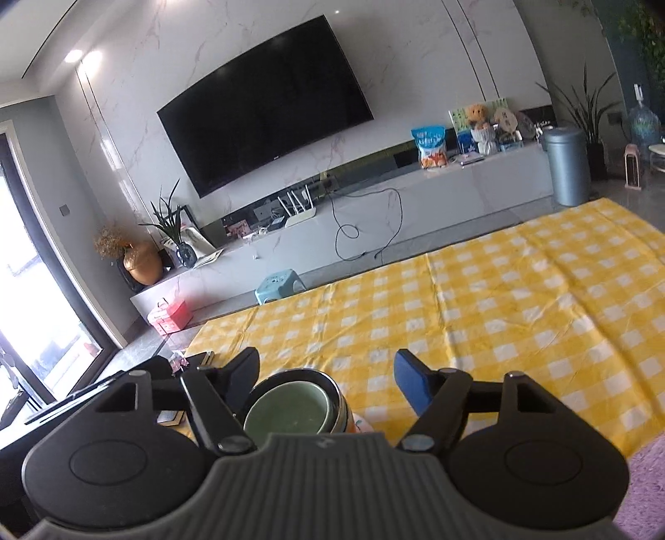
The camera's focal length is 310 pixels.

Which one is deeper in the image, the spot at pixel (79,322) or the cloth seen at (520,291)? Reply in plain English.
As for the cloth seen at (520,291) and the spot at pixel (79,322), the farther away is the spot at pixel (79,322).
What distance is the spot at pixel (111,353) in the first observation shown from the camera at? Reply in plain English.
The distance between the lens and the spot at pixel (111,353) in the first observation shown is 2.19 metres.
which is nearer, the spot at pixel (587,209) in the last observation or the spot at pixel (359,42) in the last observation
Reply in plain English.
Of the spot at pixel (587,209) in the last observation and the spot at pixel (359,42) in the last observation, nearest the camera position is the spot at pixel (587,209) in the last observation.
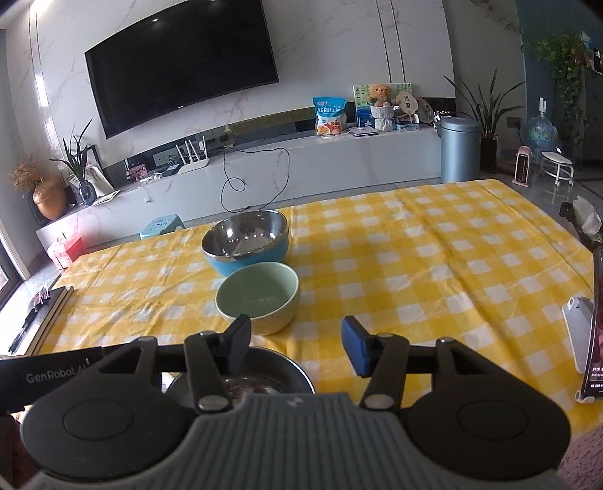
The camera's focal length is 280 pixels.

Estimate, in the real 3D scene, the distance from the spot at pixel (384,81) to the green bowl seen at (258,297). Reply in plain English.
The real-world distance between the spot at pixel (384,81) and the green bowl seen at (258,297) is approximately 1.69 metres.
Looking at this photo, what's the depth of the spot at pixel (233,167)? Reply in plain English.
The estimated depth of the spot at pixel (233,167) from the camera is 1.50 metres.
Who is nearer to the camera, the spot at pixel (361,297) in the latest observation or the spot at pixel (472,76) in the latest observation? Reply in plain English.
Looking at the spot at pixel (361,297) in the latest observation and the spot at pixel (472,76) in the latest observation, the camera sits closer to the spot at pixel (361,297) in the latest observation.
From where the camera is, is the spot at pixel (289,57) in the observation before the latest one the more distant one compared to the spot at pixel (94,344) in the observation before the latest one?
no
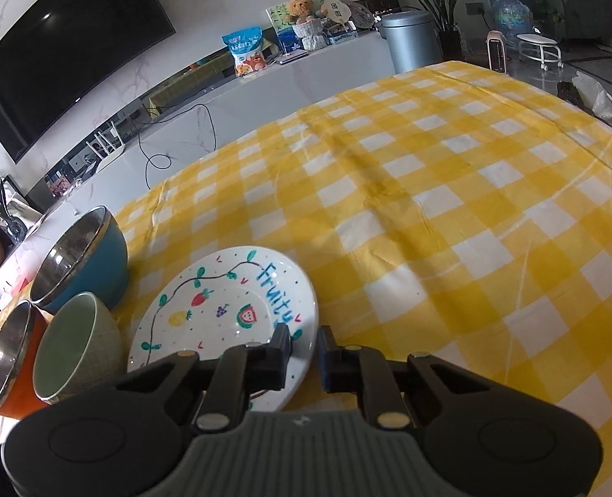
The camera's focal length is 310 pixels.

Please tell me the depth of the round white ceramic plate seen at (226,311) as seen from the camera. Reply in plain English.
In this image, the depth of the round white ceramic plate seen at (226,311) is roughly 0.20 metres.
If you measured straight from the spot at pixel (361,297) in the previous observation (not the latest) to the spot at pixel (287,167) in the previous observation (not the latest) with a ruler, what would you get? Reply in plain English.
From the spot at pixel (361,297) in the previous observation (not the latest) to the spot at pixel (287,167) in the previous observation (not the latest) it is 1.30 metres.
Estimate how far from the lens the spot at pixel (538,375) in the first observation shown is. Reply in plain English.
The camera is separated from the spot at pixel (538,375) in the first observation shown by 0.31 metres.
